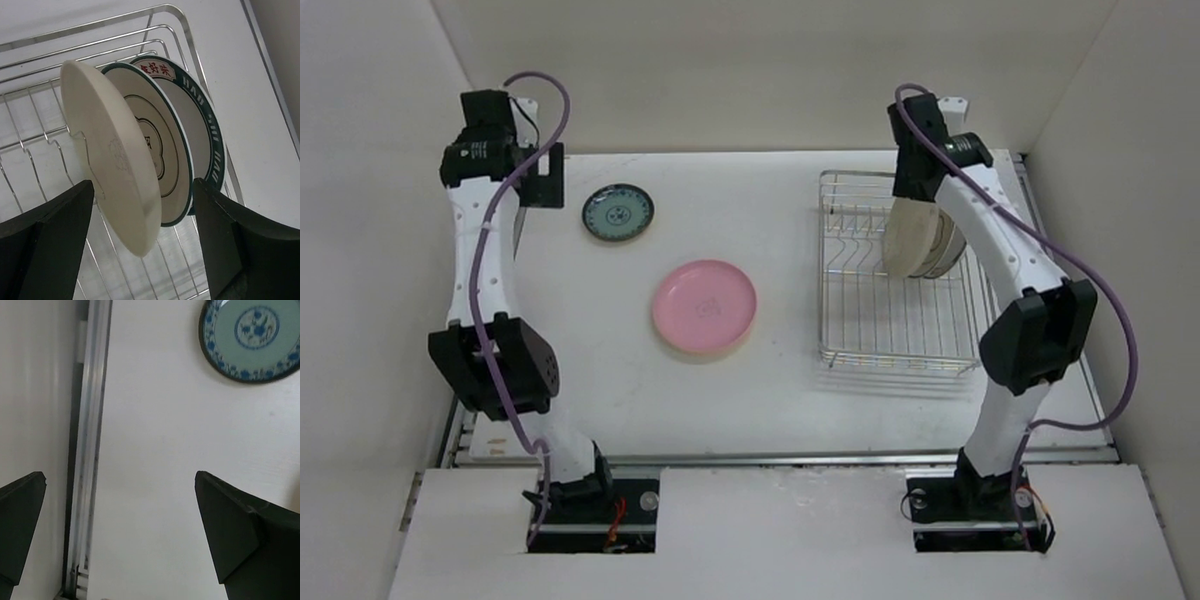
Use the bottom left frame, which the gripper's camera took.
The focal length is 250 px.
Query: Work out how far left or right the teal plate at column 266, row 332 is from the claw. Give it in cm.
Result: 18.6 cm to the right.
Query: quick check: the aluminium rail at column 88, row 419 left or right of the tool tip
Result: Left.
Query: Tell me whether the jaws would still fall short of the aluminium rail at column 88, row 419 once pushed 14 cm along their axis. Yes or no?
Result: Yes.
